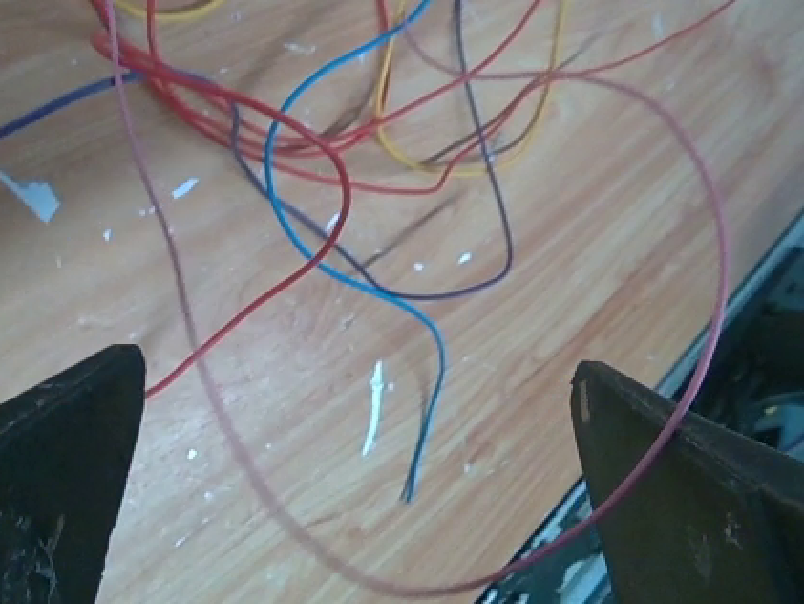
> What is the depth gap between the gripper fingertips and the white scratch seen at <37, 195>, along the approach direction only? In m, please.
About 0.052 m
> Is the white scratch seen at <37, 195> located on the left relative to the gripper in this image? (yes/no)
Yes
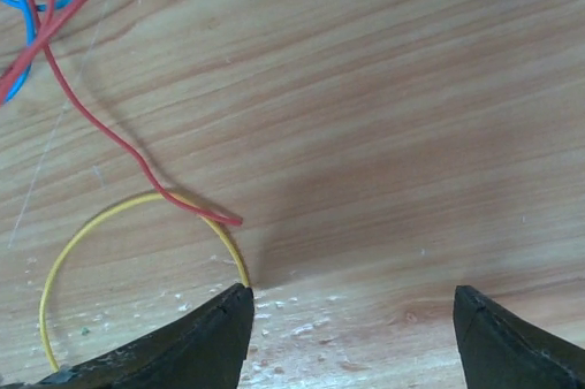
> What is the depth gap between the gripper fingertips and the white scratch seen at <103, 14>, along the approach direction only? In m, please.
About 0.061 m
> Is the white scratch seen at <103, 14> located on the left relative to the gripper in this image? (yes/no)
Yes
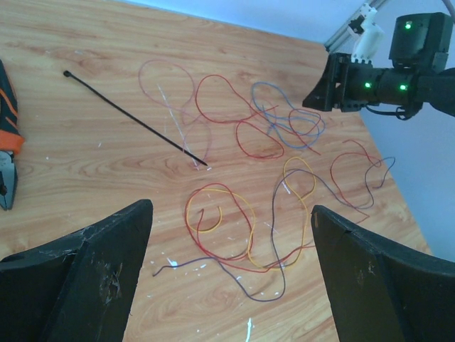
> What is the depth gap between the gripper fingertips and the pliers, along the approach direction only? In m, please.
About 0.141 m
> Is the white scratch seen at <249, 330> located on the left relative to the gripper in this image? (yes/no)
No
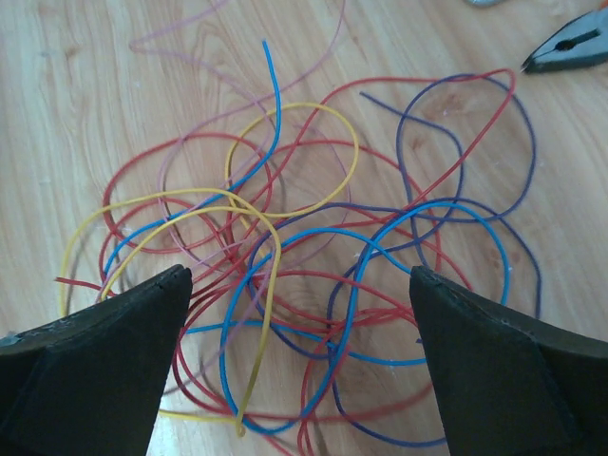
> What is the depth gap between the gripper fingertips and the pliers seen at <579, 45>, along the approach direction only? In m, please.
About 0.129 m
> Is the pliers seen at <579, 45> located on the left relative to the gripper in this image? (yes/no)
No
